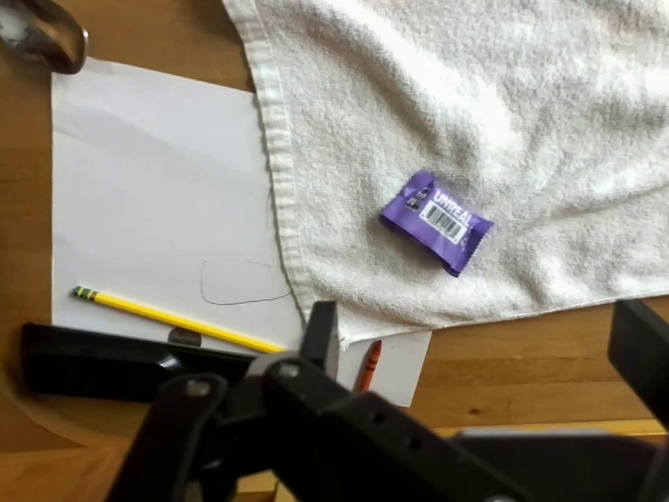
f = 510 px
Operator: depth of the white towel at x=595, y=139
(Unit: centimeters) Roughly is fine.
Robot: 34 cm.
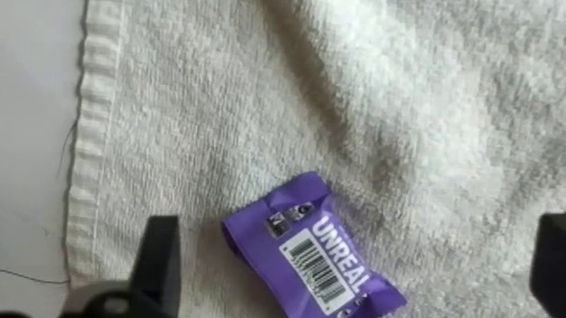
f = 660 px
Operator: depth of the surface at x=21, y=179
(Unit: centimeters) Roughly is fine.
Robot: 30 cm.
